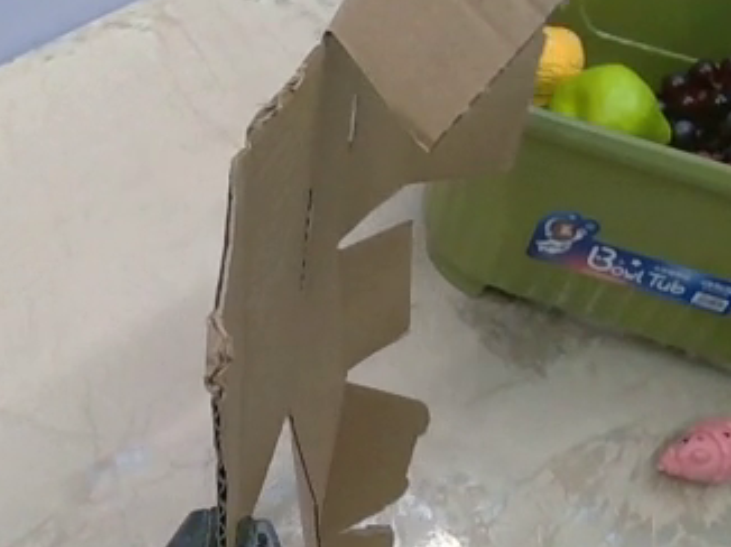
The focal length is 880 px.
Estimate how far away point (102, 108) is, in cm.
67.5
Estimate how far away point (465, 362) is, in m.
0.556
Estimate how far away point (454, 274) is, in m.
0.580
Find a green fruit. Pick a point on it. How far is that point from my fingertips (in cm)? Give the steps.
Where the fingertips would meet: at (230, 533), depth ≈ 14.8 cm
Green fruit: at (606, 95), depth ≈ 57.3 cm
Forward = object depth - fingertip depth = 57.3 - 14.8 = 42.5 cm
Right of the fingertips ≈ 22.4 cm
Down from the fingertips ≈ -21.8 cm
Distance = √(forward² + right² + down²) = √(42.5² + 22.4² + (-21.8)²) = 52.8 cm
